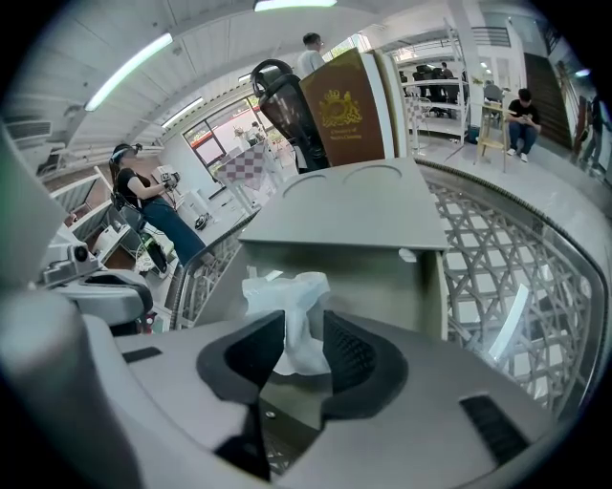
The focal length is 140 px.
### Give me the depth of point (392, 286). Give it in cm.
12.4cm

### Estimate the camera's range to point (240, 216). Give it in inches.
91.2in

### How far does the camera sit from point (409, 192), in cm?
13.3cm

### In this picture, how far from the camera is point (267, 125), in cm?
397.2cm

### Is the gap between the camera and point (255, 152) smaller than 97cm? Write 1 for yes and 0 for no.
0

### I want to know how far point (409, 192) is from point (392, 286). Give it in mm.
102mm

